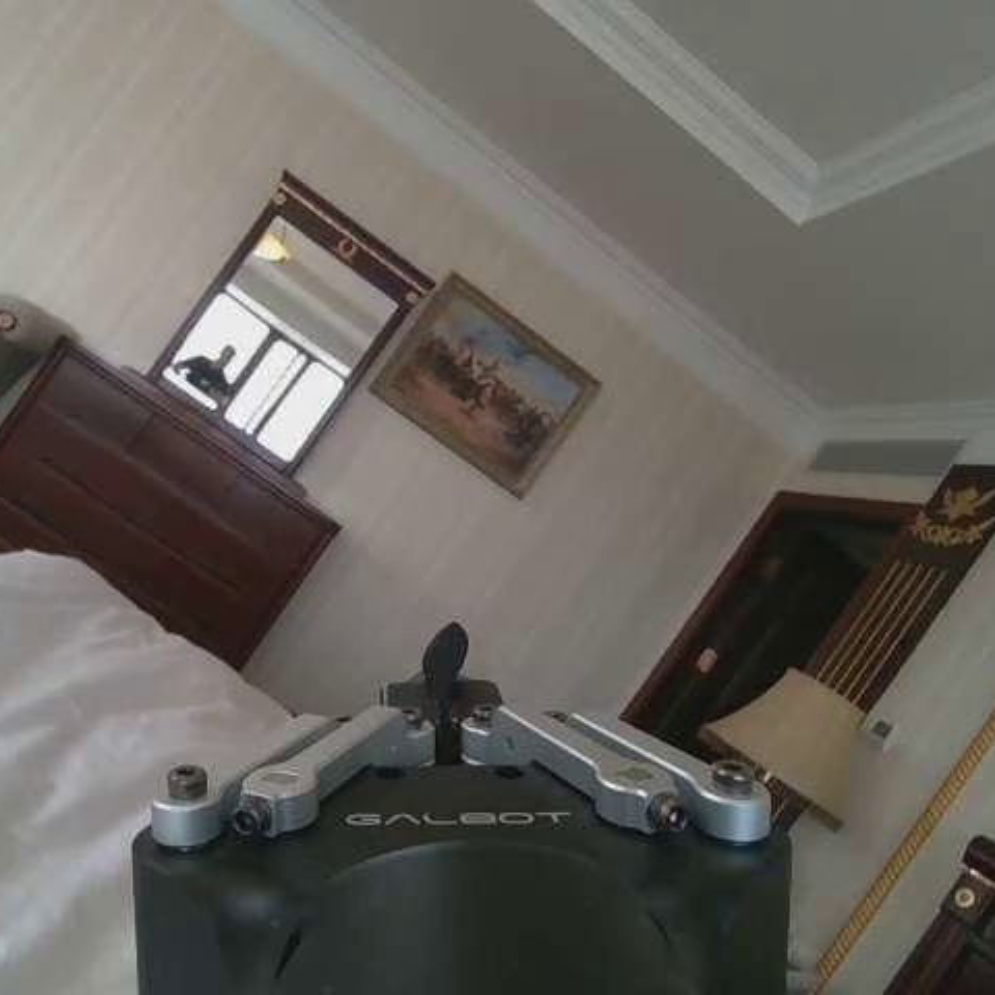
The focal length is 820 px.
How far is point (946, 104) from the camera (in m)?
2.012
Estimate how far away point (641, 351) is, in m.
3.510
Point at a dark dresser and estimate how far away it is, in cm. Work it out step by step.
Location: (102, 471)
Edges: (10, 414), (286, 598)
Span in the image = sqrt((286 - 10)^2 + (598 - 414)^2) = 332 px
Real span: about 112.1 cm
Distance from the camera = focal length * real span / span in the image = 820 * 112.1 / 332 = 276.9 cm
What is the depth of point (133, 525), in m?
2.816
